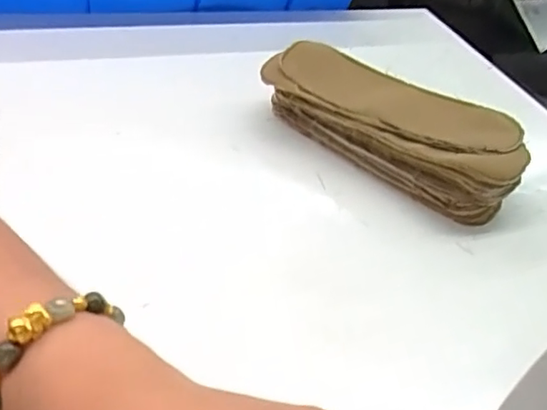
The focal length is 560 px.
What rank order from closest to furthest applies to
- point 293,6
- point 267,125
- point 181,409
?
point 181,409 < point 267,125 < point 293,6

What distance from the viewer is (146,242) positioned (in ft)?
1.385

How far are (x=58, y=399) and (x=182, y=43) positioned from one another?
17.86 inches

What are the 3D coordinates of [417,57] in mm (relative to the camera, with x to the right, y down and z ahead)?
(153, -158, 598)

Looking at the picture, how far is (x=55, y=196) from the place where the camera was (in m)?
0.413

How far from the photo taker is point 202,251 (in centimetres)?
42.3

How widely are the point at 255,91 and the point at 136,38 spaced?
164mm

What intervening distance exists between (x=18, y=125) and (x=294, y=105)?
0.688 ft

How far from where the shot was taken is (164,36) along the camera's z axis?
57.7 centimetres

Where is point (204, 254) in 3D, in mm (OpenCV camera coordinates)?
(-52, 37, 422)

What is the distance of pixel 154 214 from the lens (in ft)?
1.399

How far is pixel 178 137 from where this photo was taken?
0.443 metres

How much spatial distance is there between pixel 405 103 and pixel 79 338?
12.15 inches

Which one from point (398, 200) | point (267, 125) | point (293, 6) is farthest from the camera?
point (293, 6)

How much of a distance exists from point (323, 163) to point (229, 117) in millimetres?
93

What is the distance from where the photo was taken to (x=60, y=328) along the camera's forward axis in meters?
0.219

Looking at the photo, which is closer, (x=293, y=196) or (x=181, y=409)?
(x=181, y=409)

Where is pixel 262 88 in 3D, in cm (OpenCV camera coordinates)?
(-1.0, -10.1, 48.7)

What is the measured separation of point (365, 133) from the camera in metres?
0.409

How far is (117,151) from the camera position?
1.399ft

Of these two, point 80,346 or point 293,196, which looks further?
point 293,196

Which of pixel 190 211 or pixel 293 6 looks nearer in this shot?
pixel 190 211

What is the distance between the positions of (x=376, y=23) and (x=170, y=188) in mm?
346
